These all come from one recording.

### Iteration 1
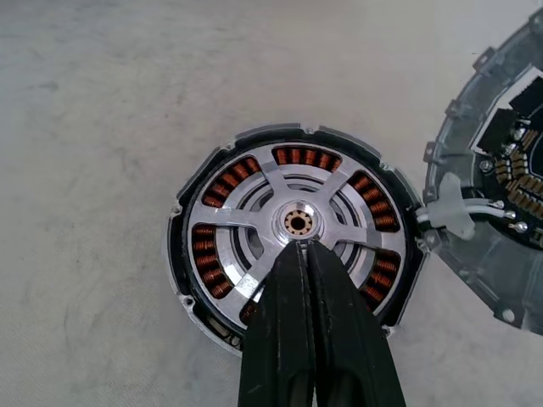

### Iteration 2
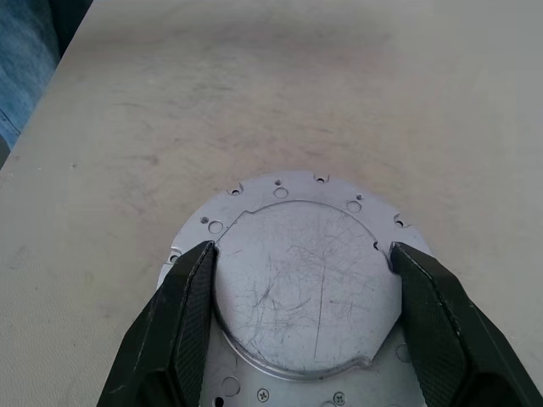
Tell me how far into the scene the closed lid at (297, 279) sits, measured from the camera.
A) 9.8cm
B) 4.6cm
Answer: A
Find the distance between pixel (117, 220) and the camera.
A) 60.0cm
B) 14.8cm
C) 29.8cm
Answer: B
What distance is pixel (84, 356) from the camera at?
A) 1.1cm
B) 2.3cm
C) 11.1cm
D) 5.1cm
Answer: C
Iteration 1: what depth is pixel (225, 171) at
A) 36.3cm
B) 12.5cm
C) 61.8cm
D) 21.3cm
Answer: B
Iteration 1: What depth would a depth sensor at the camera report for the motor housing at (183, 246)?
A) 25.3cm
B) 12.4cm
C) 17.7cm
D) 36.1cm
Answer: B
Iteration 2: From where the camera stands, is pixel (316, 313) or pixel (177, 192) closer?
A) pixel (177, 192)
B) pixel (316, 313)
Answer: B
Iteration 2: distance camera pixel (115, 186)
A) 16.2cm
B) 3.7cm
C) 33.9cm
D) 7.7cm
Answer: A
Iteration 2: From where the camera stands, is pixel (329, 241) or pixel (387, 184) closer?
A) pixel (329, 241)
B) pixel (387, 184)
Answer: A
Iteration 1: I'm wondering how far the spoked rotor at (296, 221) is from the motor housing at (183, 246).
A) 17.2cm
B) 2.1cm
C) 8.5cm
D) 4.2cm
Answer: D
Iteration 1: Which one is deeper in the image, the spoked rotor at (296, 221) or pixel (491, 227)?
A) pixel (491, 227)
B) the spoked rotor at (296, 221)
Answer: B
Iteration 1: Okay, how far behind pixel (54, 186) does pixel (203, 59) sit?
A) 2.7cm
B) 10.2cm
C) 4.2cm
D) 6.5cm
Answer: C
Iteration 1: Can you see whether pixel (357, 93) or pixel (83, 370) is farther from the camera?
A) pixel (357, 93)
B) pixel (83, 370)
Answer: A
